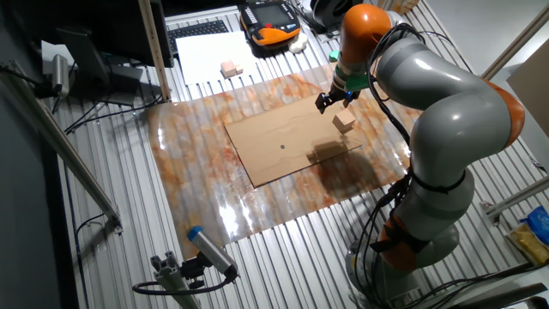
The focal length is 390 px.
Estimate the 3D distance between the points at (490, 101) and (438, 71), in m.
0.134
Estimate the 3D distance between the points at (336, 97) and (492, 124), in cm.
59.9
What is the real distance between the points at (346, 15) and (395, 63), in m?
0.219
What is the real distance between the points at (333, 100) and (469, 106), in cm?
57.9
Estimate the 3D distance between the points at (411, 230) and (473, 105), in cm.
33.6
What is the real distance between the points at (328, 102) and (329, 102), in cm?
0.3
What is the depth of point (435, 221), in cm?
87.5
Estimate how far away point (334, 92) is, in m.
1.223
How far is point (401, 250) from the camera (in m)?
0.941
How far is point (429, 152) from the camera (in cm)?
73.2
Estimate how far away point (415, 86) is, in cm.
83.1
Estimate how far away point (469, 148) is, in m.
0.709
